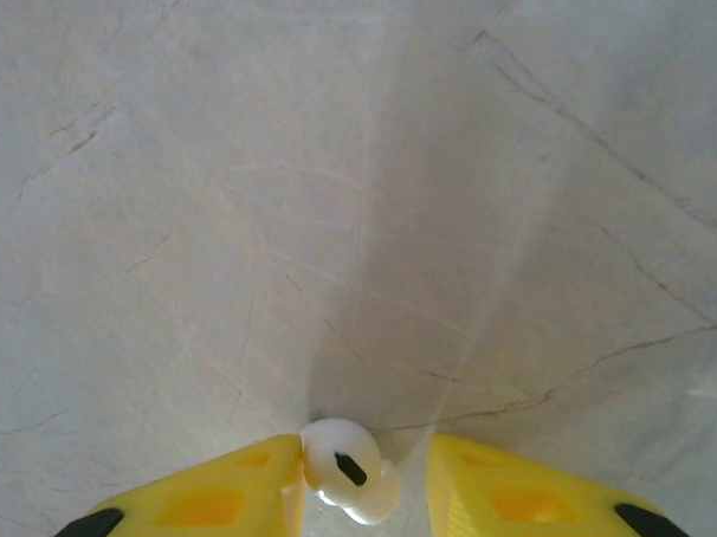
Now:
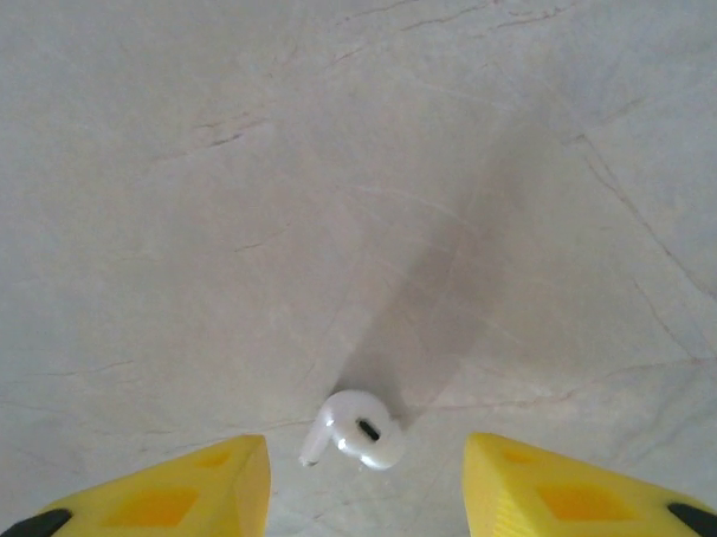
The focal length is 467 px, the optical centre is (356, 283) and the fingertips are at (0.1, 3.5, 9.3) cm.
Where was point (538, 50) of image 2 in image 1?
out of view
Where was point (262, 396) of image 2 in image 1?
[198, 435]
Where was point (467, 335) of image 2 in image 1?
[401, 332]
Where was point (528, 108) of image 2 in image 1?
[402, 13]
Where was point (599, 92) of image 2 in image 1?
out of view
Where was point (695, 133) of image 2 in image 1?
out of view
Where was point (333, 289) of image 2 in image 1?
[236, 298]
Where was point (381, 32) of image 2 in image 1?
out of view
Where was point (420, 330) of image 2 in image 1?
[345, 334]
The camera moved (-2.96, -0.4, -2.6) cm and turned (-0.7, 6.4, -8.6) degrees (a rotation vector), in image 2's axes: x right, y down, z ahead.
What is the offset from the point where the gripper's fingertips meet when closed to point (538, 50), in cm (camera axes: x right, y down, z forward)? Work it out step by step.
Same point in image 1: out of view, so can't triangulate
Depth by eye ≈ 9.0 cm
Right of the camera = (x − centre x) × depth ÷ focal length = (538 − 356) × 9.0 ÷ 467 = 3.5 cm
Down from the camera = (y − centre y) × depth ÷ focal length = (50 − 283) × 9.0 ÷ 467 = -4.5 cm
From the fingertips = (right, down, depth) − fingertips = (3.5, -4.5, 9.0) − (0.1, 3.5, 9.3) = (3.4, -8.0, -0.3) cm
Between the fingers? no
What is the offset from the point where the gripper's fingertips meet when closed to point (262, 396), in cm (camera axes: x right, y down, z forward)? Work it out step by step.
Same point in image 1: (198, 435)
Lens distortion: small
Without the rotation = (198, 435) rotated by (0.7, -6.4, 8.6) degrees = (116, 405)
Shift in x = 116 − 262 = -146 px
Pixels from centre = 116 − 356 = -240 px
Depth = (focal length × move right − pixels from centre × move ahead) ÷ shift = (467 × (-2.96) − (-240) × (-2.6)) ÷ (-146) = (-1382.32 − 624) ÷ (-146) = -2006.32 ÷ (-146) = 13.7 cm
Right of the camera = (x − centre x) × depth ÷ focal length = (262 − 356) × 13.7 ÷ 467 = -2.8 cm
Down from the camera = (y − centre y) × depth ÷ focal length = (396 − 283) × 13.7 ÷ 467 = 3.3 cm
From the fingertips = (right, down, depth) − fingertips = (-2.8, 3.3, 13.7) − (0.1, 3.5, 9.3) = (-2.9, -0.2, 4.4) cm
Between the fingers? no
